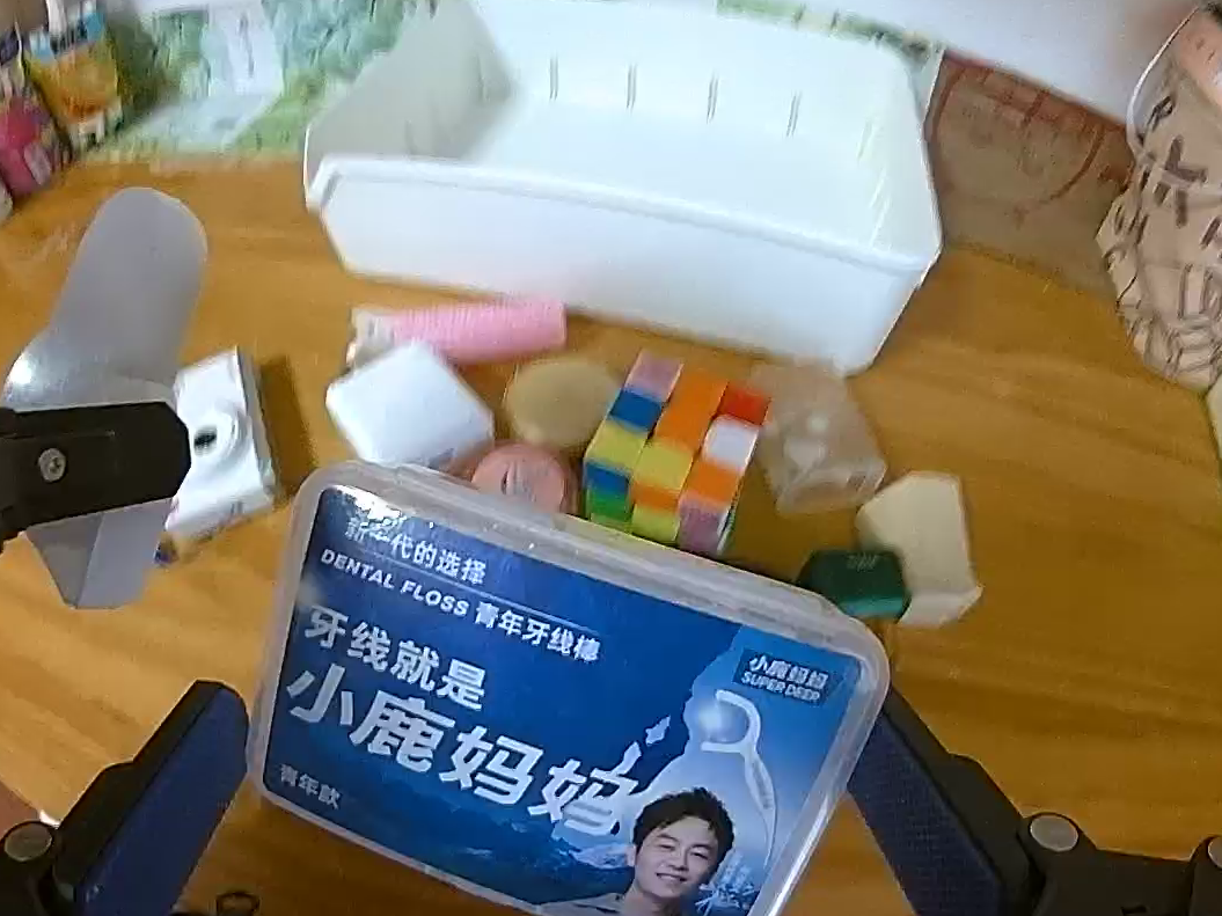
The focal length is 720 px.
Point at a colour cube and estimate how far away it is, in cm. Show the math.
Location: (670, 452)
Edge pixels: (597, 430), (743, 474)
Span in pixels = sqrt((743 - 597)^2 + (474 - 430)^2) = 152 px
Actual span ≈ 5.3 cm
Distance = focal length * actual span / span in pixels = 720 * 5.3 / 152 = 25.1 cm
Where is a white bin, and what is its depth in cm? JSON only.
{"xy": [682, 170], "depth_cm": 42.5}
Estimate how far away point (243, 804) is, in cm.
23.3
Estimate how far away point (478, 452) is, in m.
0.298
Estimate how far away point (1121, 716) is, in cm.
22.5
